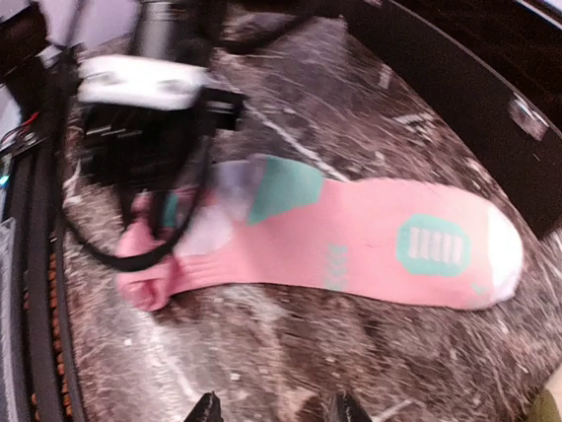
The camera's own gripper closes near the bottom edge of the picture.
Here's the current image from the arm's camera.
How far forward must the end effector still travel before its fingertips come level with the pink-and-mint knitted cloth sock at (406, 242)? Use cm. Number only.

12.2

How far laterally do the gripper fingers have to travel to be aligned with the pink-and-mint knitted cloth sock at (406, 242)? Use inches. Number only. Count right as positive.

3.3

